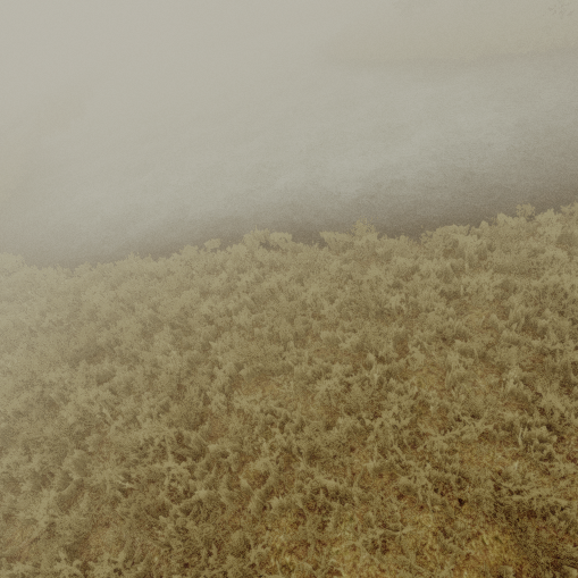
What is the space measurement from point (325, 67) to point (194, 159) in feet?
46.4

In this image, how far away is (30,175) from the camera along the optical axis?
67.4 feet

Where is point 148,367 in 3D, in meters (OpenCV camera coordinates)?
(-2.60, 1.45, 6.79)

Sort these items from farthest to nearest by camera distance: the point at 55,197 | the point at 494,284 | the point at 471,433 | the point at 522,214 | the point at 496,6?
the point at 496,6 → the point at 55,197 → the point at 522,214 → the point at 494,284 → the point at 471,433

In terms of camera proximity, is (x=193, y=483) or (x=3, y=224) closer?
(x=193, y=483)

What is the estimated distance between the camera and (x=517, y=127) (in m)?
11.5

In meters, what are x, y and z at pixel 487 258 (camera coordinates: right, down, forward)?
(3.86, -0.60, 6.97)

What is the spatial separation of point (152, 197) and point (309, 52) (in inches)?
956

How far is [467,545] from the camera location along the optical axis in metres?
4.01

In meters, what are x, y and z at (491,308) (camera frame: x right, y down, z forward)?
(3.50, 0.33, 6.22)

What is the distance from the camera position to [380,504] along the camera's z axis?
4507 mm

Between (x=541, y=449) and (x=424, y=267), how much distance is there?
136 inches

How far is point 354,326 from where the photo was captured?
663 centimetres

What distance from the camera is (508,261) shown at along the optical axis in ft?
22.0

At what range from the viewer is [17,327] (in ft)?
29.3

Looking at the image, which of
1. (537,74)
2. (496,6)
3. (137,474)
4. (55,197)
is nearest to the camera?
(137,474)

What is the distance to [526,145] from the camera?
34.2ft

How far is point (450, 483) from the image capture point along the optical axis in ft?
14.8

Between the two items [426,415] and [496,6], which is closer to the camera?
[426,415]

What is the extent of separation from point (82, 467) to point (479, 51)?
23564 mm

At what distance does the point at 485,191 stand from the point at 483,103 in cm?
680

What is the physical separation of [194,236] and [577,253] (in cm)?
921

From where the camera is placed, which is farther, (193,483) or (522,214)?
(522,214)
